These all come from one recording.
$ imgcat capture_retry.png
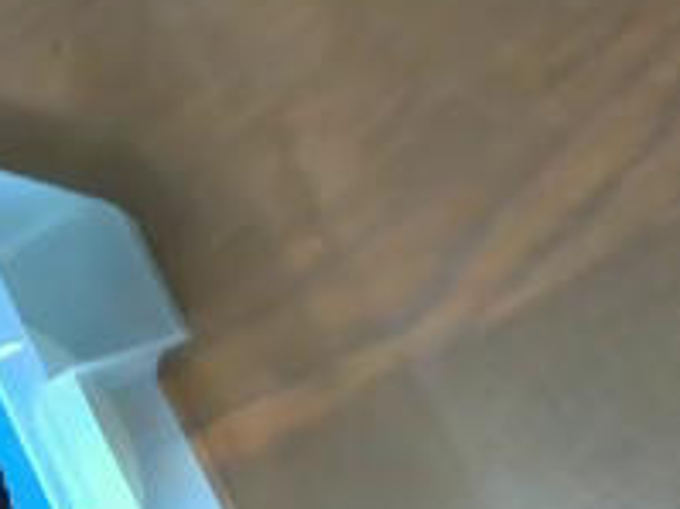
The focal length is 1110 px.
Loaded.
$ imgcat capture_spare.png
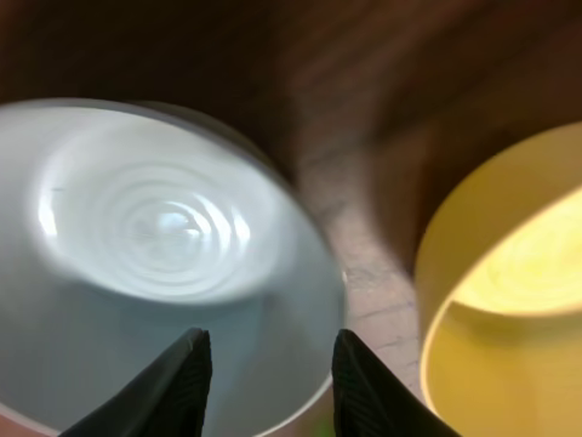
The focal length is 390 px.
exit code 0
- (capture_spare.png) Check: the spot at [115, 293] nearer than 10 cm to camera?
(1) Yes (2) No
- (2) No
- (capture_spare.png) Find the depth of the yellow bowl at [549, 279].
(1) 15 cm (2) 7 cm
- (1) 15 cm
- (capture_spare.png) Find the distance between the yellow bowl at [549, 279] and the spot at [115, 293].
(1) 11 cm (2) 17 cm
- (2) 17 cm
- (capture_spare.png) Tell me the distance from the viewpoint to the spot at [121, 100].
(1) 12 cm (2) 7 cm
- (1) 12 cm
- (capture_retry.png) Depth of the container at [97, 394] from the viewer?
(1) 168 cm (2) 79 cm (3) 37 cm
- (3) 37 cm
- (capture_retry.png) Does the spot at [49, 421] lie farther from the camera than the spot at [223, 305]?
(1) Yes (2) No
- (2) No
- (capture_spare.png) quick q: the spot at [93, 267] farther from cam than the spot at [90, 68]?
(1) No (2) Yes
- (2) Yes
